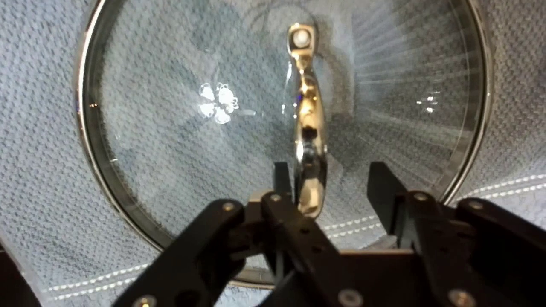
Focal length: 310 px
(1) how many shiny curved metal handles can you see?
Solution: there is one shiny curved metal handle.
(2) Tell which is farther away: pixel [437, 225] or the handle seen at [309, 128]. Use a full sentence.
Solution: Given pixel [437, 225] and the handle seen at [309, 128], the farther one from the lens is the handle seen at [309, 128].
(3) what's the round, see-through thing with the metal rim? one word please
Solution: lid
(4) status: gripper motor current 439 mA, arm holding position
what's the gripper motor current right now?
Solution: the gripper motor current is 439 mA.
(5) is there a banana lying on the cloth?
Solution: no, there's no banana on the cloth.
